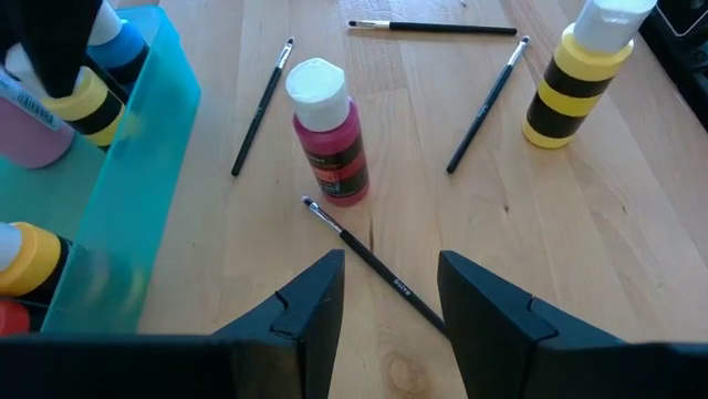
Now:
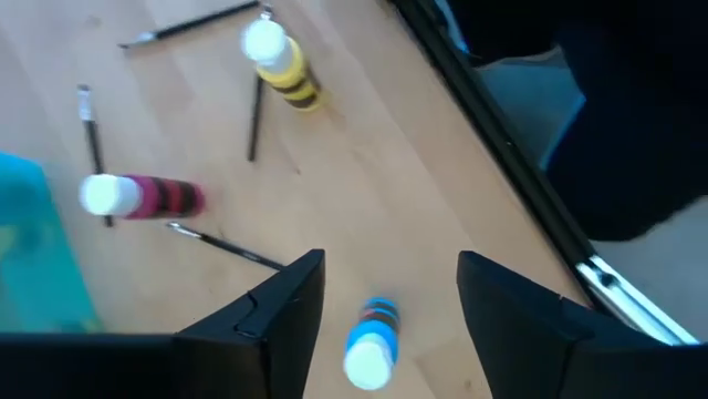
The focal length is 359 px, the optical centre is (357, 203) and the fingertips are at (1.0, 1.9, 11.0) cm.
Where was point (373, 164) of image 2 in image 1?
[621, 238]
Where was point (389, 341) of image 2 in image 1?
out of view
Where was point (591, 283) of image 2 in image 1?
out of view
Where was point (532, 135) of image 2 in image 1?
out of view
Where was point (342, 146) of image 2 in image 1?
[579, 202]
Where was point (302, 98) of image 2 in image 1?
[568, 113]
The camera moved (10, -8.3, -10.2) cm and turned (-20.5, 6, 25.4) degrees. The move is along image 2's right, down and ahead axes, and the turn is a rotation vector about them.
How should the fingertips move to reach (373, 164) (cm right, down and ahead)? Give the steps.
Match in image 1: (621, 238)
Lens distortion: small
Without the rotation = (621, 238) rotated by (20.5, -6, -25.4) degrees = (548, 0)
Shift in x = 548 - 373 = 175 px
Pixels from centre = 548 - 357 = 191 px
Depth = (focal length * move right - pixels from centre * move ahead) / shift = (359 * 10 - 191 * (-10.2)) / 175 = (3590 - (-1948.2)) / 175 = 5538.2 / 175 = 31.6 cm
Right of the camera = (x - centre x) * depth / focal length = (373 - 357) * 31.6 / 359 = 1.4 cm
Down from the camera = (y - centre y) * depth / focal length = (164 - 203) * 31.6 / 359 = -3.4 cm
From the fingertips = (right, down, depth) - fingertips = (1.4, -3.4, 31.6) - (1.0, 1.9, 11.0) = (0.4, -5.3, 20.6) cm
If I closed now, would that point be between the fingertips? no
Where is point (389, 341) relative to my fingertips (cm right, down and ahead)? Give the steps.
Match in image 1: out of view, so can't triangulate
Estimated depth: about 22.1 cm
Right of the camera = (x - centre x) * depth / focal length = (389 - 357) * 22.1 / 359 = 2.0 cm
Down from the camera = (y - centre y) * depth / focal length = (341 - 203) * 22.1 / 359 = 8.5 cm
From the fingertips = (right, down, depth) - fingertips = (2.0, 8.5, 22.1) - (1.0, 1.9, 11.0) = (1.0, 6.6, 11.1) cm
If I closed now, would that point be between the fingertips? no
